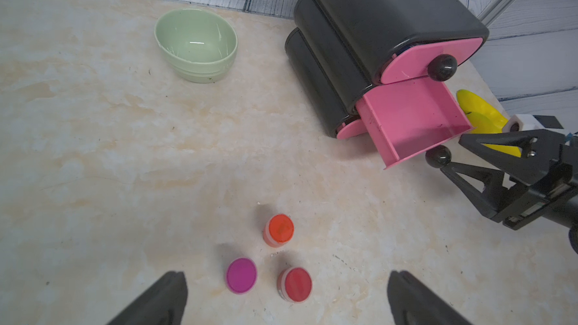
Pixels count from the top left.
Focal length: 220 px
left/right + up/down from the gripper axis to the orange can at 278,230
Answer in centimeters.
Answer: left 0.1 centimeters, then down 10.0 centimeters
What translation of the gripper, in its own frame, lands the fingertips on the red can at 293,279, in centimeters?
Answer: right 1.5 centimeters, then down 12.8 centimeters, then forward 8.7 centimeters
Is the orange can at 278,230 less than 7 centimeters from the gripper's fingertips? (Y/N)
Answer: N
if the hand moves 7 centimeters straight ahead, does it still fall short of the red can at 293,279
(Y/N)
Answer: Y
